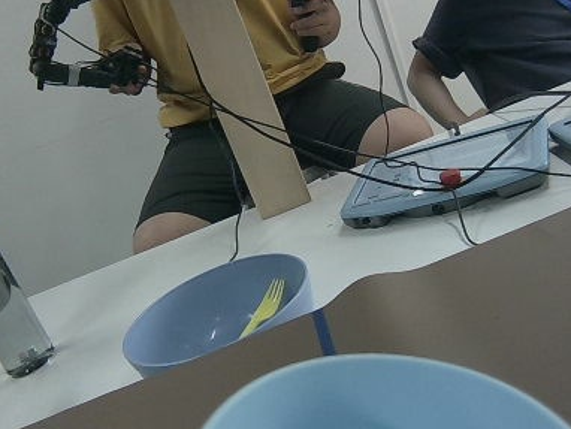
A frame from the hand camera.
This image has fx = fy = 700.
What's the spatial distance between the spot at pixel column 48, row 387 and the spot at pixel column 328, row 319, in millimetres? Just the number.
486

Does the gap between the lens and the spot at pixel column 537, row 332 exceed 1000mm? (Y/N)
N

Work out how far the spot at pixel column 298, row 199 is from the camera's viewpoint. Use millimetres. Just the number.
1171

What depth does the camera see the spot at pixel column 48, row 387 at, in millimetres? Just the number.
892

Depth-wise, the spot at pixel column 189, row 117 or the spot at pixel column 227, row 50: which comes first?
spot at pixel column 227, row 50

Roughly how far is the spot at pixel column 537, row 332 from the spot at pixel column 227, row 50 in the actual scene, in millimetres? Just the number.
774

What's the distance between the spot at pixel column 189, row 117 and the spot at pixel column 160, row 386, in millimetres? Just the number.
1052

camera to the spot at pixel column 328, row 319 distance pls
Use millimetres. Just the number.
562

